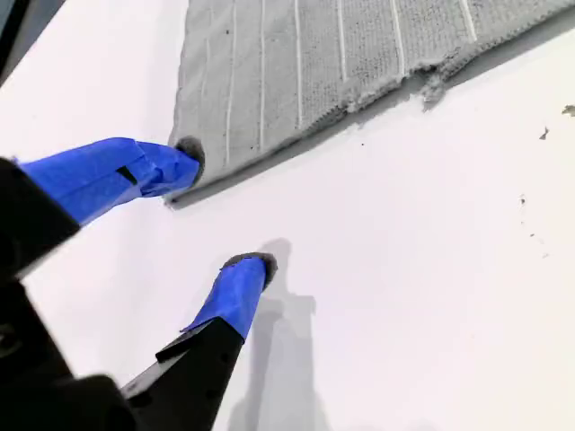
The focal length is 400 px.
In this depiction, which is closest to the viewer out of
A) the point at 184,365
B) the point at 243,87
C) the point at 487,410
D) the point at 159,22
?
the point at 184,365

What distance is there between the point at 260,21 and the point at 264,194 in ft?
0.40

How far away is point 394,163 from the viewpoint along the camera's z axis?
150 millimetres

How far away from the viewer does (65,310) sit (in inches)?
11.35

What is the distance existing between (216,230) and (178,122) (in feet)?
0.34

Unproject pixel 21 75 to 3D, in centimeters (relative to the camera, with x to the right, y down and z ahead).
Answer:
(-50.9, -26.3, 76.6)

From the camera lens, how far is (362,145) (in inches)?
6.44

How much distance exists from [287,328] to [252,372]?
0.076 ft

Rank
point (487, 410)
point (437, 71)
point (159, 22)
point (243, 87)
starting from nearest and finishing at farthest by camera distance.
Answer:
point (487, 410)
point (437, 71)
point (243, 87)
point (159, 22)

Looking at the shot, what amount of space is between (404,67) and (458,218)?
0.07m

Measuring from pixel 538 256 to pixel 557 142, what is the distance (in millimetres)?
34

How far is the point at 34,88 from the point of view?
2.129 feet

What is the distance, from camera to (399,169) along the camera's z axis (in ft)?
0.49

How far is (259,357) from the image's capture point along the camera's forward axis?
16.1 centimetres

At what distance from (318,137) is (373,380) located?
103mm

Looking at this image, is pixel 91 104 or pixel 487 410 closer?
pixel 487 410

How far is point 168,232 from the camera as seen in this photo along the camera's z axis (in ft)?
0.77

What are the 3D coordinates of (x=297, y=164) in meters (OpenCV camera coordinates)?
(0.003, -0.023, 0.184)

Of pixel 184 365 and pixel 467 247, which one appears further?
pixel 467 247

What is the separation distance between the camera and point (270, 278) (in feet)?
0.55

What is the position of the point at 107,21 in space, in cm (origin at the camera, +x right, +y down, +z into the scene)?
(-22.0, -23.1, 48.8)

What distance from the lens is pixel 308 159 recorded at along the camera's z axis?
18.1 cm
